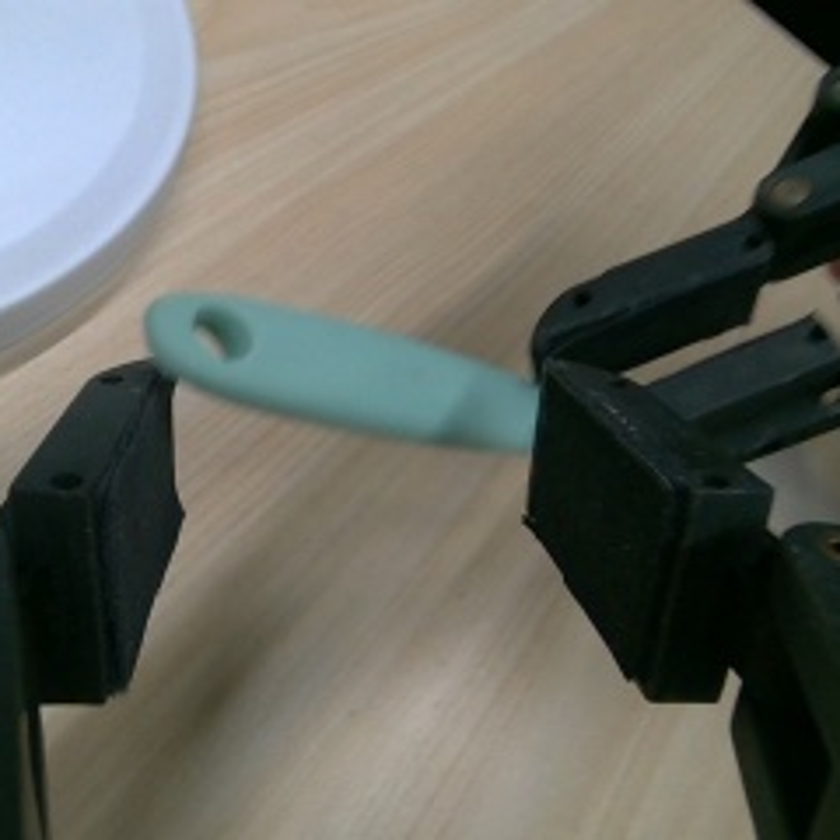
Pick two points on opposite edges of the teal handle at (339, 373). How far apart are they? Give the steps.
Physical size: about 1.3 cm
Opposite edges: (328, 421), (352, 322)
Apparent size = sqrt((352 - 328)^2 + (421 - 322)^2) = 102 px
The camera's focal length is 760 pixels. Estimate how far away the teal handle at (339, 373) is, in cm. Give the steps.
Distance = focal length * physical size / apparent size = 760 * 1.3 / 102 = 9.7 cm
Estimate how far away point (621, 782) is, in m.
0.15
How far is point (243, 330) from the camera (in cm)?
9.5
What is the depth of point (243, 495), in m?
0.15
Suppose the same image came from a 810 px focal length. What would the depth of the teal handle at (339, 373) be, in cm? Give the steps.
Distance = focal length * physical size / apparent size = 810 * 1.3 / 102 = 10.3 cm
